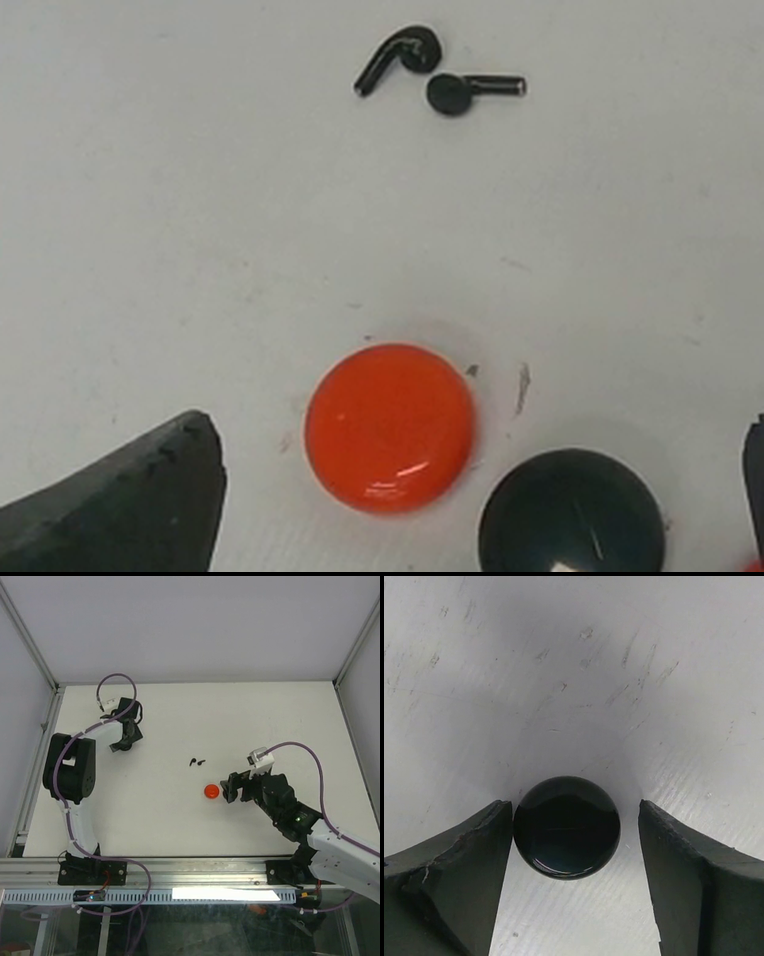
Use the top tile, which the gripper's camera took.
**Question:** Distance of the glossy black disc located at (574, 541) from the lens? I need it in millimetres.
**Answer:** 236 millimetres.

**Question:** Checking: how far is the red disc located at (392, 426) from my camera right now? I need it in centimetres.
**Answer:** 26 centimetres, roughly.

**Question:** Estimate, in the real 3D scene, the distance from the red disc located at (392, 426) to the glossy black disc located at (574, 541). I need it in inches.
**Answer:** About 2 inches apart.

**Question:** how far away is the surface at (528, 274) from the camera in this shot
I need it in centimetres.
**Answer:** Looks like 29 centimetres.

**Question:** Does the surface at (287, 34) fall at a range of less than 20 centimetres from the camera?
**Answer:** no

